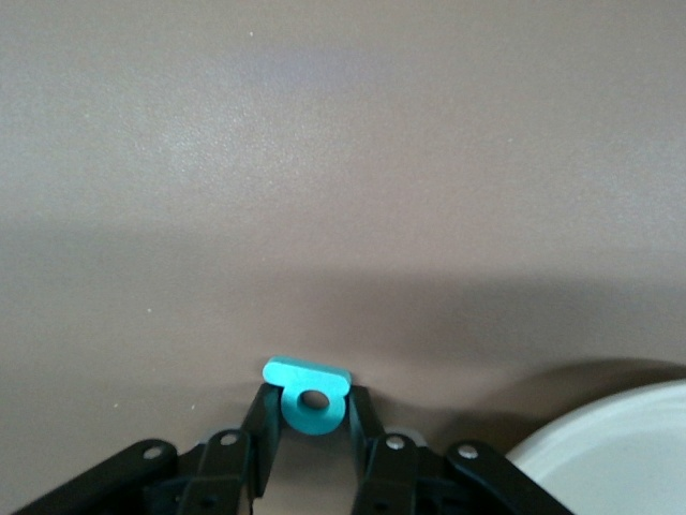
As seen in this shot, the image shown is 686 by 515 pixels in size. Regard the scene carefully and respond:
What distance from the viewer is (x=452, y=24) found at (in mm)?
146

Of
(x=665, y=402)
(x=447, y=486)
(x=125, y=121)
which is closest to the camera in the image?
(x=447, y=486)

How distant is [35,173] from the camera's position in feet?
0.52

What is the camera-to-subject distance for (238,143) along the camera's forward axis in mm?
153

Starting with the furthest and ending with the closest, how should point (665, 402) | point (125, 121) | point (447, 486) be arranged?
point (125, 121), point (665, 402), point (447, 486)

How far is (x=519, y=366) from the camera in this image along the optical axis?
0.15 metres

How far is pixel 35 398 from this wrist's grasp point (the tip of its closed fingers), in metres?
0.11

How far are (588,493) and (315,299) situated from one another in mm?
120

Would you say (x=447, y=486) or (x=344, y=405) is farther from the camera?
(x=344, y=405)

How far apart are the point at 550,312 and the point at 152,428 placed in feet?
0.52

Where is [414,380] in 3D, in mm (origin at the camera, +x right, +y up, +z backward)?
(26, -45, -155)

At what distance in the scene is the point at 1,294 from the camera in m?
0.16

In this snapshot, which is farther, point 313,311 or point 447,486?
point 313,311

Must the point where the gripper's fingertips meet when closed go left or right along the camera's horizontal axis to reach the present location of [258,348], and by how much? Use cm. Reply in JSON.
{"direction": "left", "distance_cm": 2.2}

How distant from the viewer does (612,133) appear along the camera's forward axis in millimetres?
145

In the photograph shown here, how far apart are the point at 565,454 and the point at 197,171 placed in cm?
16.5

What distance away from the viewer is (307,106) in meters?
0.15

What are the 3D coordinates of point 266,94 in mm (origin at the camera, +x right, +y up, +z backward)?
(-29, 60, -151)

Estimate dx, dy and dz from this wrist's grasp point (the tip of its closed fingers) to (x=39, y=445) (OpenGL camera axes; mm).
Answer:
(-113, -15, -2)

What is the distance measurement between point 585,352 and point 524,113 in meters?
0.09

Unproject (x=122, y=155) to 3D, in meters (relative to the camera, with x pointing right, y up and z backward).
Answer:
(-0.084, 0.039, -0.155)

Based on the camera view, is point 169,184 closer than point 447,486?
No

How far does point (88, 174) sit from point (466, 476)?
0.16 metres

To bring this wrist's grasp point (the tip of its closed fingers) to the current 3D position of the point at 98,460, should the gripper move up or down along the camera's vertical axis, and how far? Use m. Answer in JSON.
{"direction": "down", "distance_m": 0.021}

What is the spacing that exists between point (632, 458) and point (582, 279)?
65 millimetres

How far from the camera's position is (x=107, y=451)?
0.538ft

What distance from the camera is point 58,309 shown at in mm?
161
